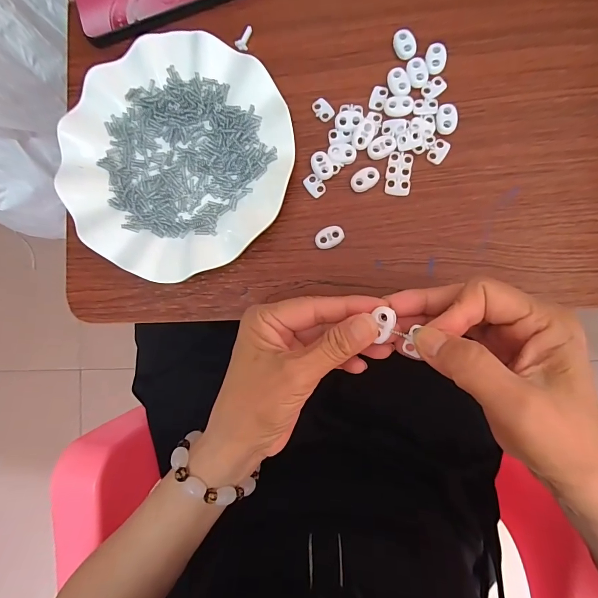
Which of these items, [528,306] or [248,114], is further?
[248,114]

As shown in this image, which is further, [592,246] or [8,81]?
[8,81]

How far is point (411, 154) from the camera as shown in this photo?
0.274 metres

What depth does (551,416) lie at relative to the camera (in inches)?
6.34

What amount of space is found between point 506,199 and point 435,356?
0.158 metres

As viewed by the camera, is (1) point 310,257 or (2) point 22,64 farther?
(2) point 22,64

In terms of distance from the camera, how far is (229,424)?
20.7 cm

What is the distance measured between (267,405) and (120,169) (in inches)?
9.19

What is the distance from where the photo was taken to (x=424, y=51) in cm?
27.2

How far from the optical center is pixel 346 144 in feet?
0.904

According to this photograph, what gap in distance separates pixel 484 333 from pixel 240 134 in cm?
23.0

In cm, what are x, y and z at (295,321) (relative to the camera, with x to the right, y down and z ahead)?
(-0.2, 1.4, 22.2)

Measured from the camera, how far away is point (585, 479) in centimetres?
17.1

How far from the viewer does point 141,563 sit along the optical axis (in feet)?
0.776

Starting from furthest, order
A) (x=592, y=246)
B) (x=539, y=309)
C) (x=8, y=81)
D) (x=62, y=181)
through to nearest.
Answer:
(x=8, y=81)
(x=62, y=181)
(x=592, y=246)
(x=539, y=309)

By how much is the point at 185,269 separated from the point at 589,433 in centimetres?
26.0

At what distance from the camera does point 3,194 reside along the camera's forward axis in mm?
597

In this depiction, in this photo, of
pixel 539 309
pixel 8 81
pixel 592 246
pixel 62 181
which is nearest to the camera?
pixel 539 309

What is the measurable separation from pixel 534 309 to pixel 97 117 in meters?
0.343

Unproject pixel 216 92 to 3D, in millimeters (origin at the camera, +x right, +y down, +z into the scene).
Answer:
(-66, -166, 283)

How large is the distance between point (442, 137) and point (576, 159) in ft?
0.324

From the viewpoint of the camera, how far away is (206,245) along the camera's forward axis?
274mm

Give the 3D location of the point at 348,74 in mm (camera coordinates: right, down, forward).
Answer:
(40, -181, 283)
